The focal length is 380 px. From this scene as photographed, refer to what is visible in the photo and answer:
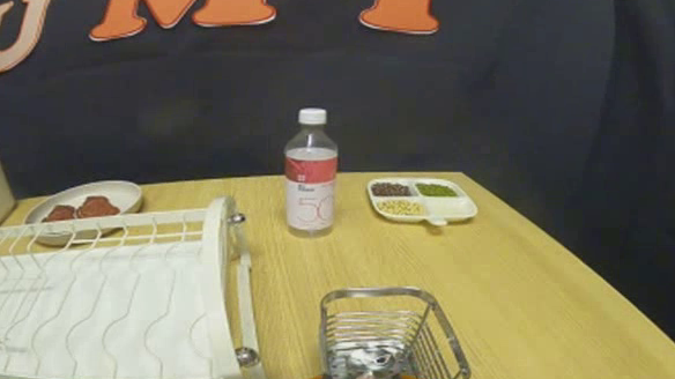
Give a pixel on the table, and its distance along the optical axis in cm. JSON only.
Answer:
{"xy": [526, 283], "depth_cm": 41.2}

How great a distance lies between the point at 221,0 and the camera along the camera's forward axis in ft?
1.947

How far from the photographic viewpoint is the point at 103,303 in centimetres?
32.7

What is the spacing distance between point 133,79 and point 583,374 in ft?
2.812

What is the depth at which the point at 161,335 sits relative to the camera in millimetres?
297

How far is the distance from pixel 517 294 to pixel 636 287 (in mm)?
578

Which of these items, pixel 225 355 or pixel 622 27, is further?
pixel 622 27

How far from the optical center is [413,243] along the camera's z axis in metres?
0.482

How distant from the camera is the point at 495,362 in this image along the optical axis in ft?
0.958

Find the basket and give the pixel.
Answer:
(395, 340)

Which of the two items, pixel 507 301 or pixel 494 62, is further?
pixel 494 62

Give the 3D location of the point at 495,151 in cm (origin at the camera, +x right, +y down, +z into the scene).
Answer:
(37.3, -11.4, 85.0)

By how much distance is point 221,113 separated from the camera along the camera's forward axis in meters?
0.707

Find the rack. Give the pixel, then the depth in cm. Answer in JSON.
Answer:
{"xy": [89, 313], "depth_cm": 31.0}

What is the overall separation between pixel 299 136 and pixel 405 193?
0.778ft

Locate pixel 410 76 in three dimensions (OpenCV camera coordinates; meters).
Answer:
(0.145, -0.269, 0.738)

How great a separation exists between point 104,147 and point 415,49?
0.663m

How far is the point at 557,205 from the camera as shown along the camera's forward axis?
92.6 centimetres

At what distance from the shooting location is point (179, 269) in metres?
0.392

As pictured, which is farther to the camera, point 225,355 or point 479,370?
point 479,370
